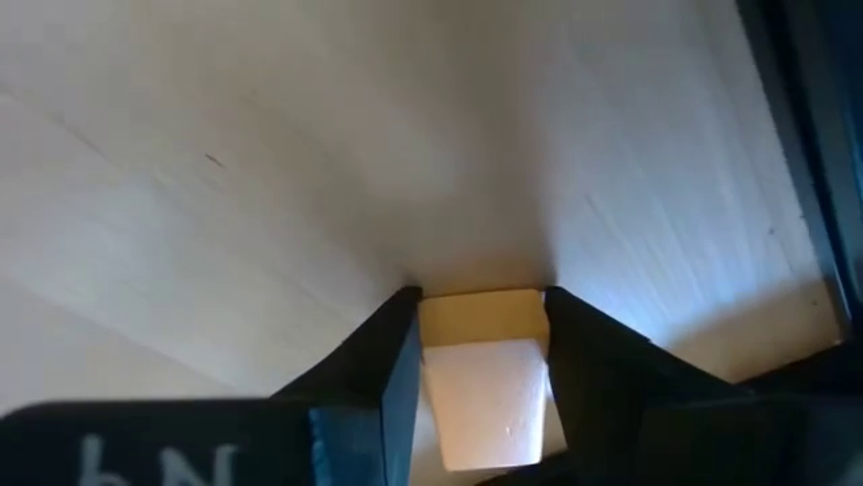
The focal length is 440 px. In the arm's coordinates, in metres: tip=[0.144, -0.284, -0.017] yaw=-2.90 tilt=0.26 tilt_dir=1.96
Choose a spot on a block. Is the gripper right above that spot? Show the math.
Block: at (482, 385)
Where the gripper would land: (469, 316)
Offset right in the image: about 0.002 m
Offset up in the image: about -0.008 m
Image right, in the arm's axes = (cos(yaw), sin(yaw)) = (cos(-2.90), sin(-2.90)) = (-0.971, -0.239)
Image up, in the arm's axes = (-sin(yaw), cos(yaw)) = (0.239, -0.971)
Move = offset right * image right + offset up * image up = 0.002 * (-0.971, -0.239) + (-0.008) * (0.239, -0.971) = (-0.004, 0.007) m
Target = tip + move = (0.144, -0.284) + (-0.004, 0.007) = (0.140, -0.277) m
Length of the move = sqrt((-0.004)^2 + 0.007^2) = 0.008 m
Lined up (within 0.02 m)? 0.008 < 0.02, so yes
